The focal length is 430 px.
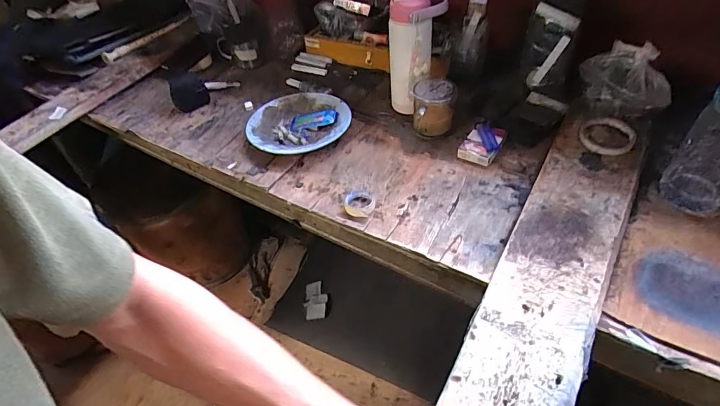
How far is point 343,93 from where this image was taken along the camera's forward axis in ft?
3.01

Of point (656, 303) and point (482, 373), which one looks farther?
point (656, 303)

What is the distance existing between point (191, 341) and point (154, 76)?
892 mm

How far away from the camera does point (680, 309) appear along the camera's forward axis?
1.707ft

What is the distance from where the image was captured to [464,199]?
67.9 cm

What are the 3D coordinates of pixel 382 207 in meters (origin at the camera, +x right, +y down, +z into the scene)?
(0.036, 0.007, 0.679)

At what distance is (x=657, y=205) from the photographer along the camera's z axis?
644mm

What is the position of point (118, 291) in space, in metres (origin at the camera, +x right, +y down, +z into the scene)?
(-0.164, 0.060, 0.289)

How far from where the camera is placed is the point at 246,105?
0.93 meters

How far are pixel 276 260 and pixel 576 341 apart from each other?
131.7 cm

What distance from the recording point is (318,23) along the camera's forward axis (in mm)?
1039

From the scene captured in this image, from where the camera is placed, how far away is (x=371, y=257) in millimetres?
713

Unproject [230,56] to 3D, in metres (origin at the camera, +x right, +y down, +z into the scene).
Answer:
(-0.331, -0.374, 1.088)

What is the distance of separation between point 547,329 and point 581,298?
63 mm

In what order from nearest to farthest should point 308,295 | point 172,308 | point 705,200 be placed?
point 172,308
point 705,200
point 308,295

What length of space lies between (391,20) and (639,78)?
0.43 meters

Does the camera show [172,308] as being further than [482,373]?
No

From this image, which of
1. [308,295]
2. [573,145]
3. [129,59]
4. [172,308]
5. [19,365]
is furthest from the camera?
[308,295]

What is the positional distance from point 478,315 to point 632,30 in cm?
61.0

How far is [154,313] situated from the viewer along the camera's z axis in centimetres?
32.1

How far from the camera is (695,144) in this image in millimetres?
611

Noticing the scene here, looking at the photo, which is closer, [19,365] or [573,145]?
[19,365]

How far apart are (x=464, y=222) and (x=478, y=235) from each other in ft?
0.11
